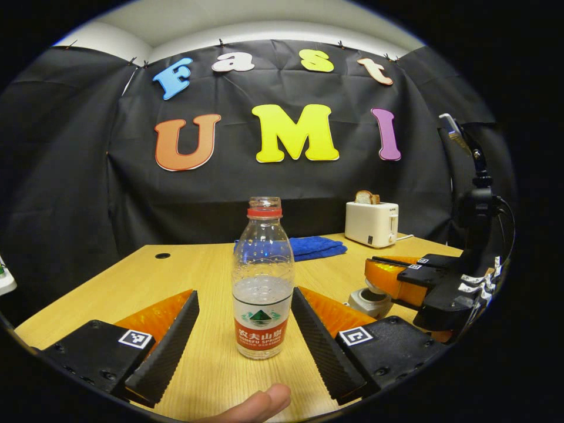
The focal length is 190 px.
depth at the point at column 197, row 104: 24.8 inches.
lens-to-point at column 402, row 239 distance: 25.5 inches.
Distance (the point at column 204, row 80, the point at column 210, row 281): 36.8 inches.
less depth (the point at column 204, row 80 vs the point at column 210, row 281): The point at column 210, row 281.
the point at column 318, row 161 depth: 28.5 inches.
